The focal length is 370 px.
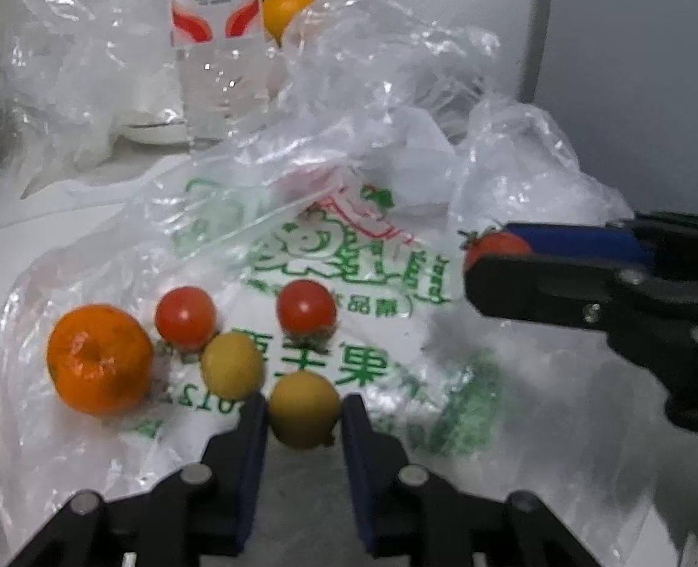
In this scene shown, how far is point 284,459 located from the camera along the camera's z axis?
0.123 m

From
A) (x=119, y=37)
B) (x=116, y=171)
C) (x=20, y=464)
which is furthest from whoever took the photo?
(x=116, y=171)

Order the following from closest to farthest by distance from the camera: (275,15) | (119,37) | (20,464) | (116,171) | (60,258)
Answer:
(20,464), (60,258), (119,37), (116,171), (275,15)

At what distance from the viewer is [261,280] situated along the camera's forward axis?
0.188 metres

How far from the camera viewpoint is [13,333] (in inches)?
3.45

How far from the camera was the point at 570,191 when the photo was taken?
20.3 centimetres

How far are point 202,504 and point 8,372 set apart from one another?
8.7cm

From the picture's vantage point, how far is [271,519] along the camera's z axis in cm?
10.6

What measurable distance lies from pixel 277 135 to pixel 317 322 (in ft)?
0.313

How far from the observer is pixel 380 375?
0.154 meters

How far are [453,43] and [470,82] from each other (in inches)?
1.07

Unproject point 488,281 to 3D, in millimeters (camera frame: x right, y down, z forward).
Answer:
(39, -1, 100)

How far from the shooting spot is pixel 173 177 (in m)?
0.172

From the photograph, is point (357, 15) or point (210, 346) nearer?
point (210, 346)

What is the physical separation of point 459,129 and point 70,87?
0.257 meters

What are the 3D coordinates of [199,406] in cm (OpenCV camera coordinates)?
(-5.9, 4.9, 13.5)

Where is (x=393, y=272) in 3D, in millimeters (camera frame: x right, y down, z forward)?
(23, -6, 193)

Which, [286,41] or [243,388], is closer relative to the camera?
[243,388]

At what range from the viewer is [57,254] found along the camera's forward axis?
0.113m

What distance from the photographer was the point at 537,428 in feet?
0.447

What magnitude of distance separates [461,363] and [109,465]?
15.3cm

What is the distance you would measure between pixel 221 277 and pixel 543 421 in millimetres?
168

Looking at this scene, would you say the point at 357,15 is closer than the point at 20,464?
No
